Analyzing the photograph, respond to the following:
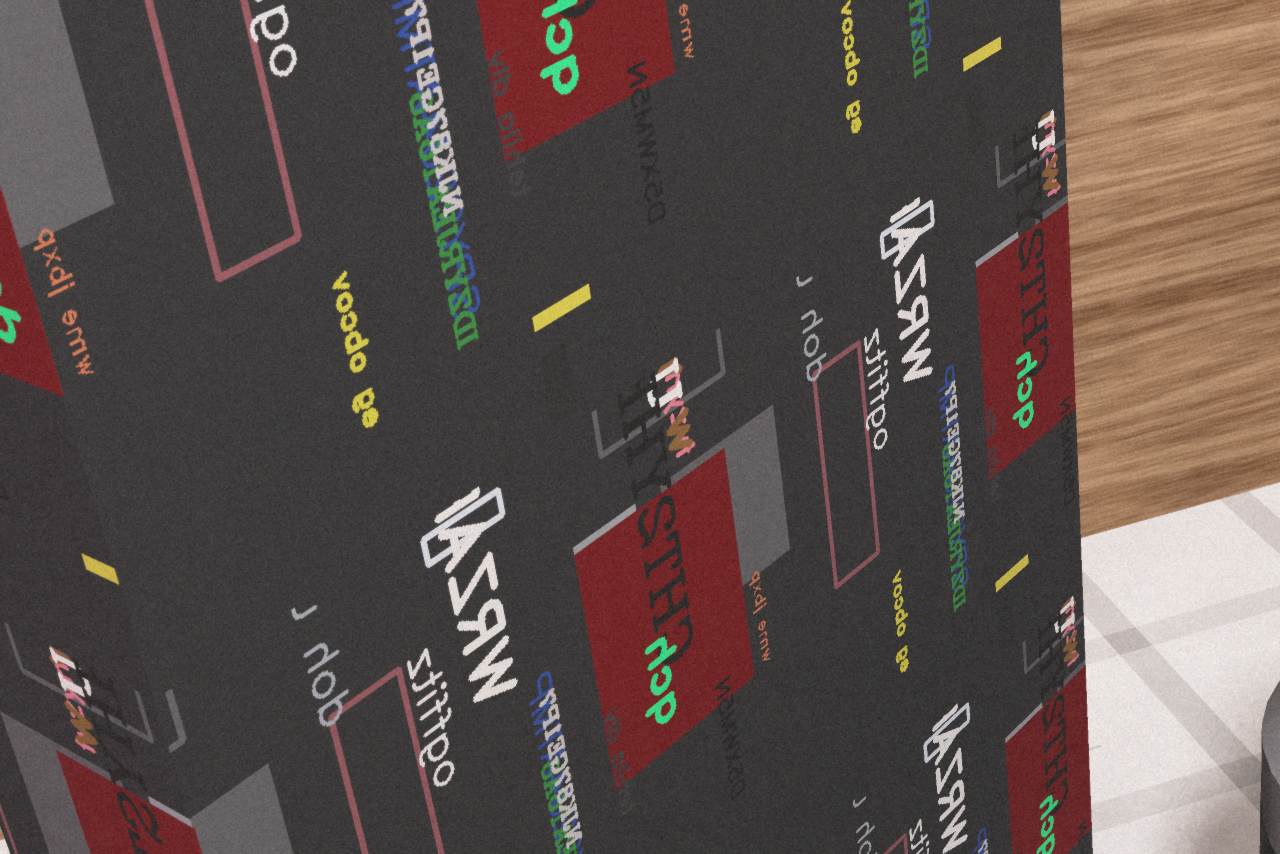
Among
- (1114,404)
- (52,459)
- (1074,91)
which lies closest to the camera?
(52,459)

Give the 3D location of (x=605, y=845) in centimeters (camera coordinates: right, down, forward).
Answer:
(-0.5, 6.0, 30.1)

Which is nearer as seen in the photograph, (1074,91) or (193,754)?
(193,754)

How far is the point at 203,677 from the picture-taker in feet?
0.777

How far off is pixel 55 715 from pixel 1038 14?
0.187 meters

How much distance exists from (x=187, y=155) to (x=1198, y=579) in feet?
1.182

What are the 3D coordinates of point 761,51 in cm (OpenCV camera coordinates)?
(1.6, -5.1, 28.6)

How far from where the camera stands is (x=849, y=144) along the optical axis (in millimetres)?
306

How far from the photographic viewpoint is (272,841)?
0.251 meters

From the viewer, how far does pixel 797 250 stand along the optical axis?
30.3 centimetres

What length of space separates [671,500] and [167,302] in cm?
9.4

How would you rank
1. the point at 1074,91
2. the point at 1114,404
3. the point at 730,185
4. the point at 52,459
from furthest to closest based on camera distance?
1. the point at 1114,404
2. the point at 1074,91
3. the point at 730,185
4. the point at 52,459

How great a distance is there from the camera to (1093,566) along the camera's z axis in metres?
0.532

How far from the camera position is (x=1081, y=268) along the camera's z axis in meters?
0.684

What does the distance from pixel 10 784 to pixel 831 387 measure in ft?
0.425

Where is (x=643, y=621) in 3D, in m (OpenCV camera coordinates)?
(0.000, 0.027, 0.296)

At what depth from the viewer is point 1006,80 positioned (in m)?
0.334

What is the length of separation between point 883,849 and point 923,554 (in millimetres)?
53

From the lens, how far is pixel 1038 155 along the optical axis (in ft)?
1.138

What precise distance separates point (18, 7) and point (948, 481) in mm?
192

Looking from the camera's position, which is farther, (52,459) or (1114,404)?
(1114,404)

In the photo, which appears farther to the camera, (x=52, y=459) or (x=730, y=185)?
(x=730, y=185)

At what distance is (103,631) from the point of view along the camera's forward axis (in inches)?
9.17
